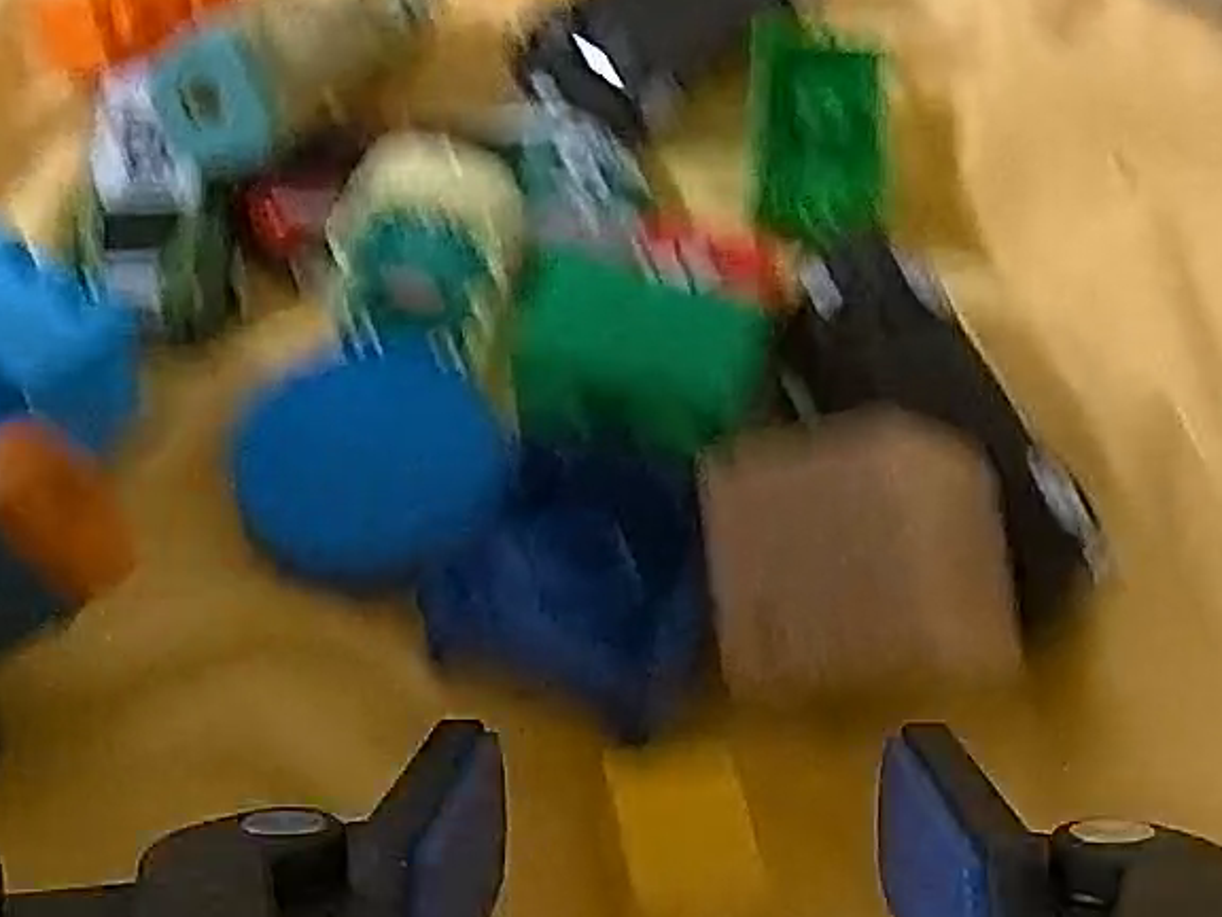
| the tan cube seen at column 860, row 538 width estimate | 4 centimeters. |
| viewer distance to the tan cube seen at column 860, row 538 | 19 centimeters. |
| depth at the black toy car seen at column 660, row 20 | 27 centimeters. |
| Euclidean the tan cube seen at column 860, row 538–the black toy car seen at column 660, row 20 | 12 centimeters. |
